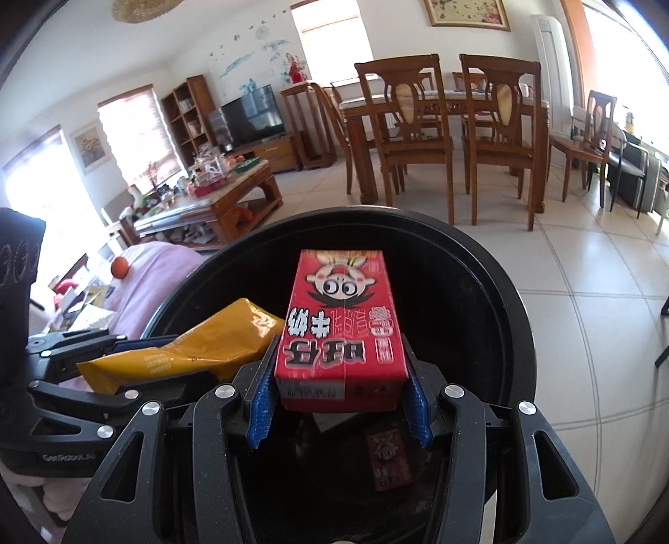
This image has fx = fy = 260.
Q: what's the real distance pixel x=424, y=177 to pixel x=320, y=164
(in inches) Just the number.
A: 54.0
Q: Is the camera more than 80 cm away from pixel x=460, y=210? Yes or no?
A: Yes.
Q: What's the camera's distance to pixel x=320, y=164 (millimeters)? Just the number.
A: 2903
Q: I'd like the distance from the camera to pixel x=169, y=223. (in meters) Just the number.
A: 1.830
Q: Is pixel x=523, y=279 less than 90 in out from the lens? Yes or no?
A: Yes.
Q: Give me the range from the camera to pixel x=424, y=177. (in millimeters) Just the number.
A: 2051
